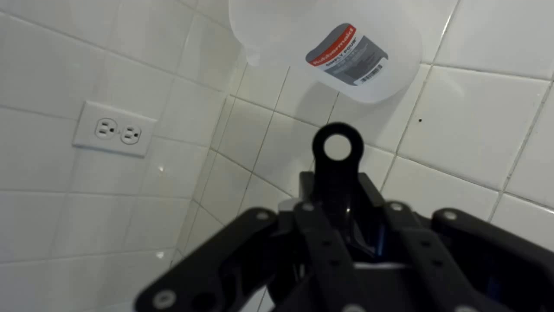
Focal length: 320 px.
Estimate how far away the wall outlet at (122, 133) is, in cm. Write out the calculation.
Physical size ~ 11.1 cm
Edges: (79, 121), (149, 142)
Size in the image = sqrt((149 - 79)**2 + (142 - 121)**2) = 73 px
Distance = focal length * physical size / size in the image = 320 * 11.1 / 73 = 48.7 cm
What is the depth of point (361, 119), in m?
0.426
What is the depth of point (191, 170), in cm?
63.6
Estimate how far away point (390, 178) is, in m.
0.387
